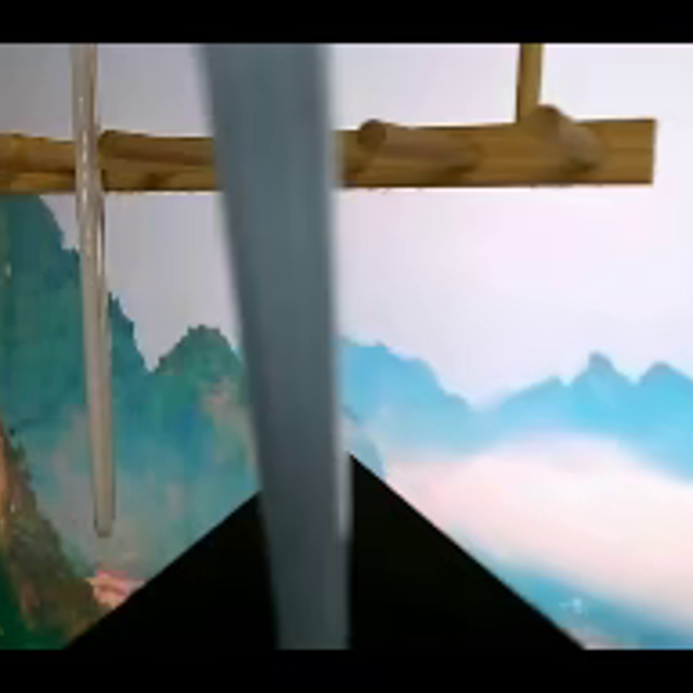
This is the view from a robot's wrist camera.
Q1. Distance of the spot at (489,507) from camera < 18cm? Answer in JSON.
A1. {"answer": false}

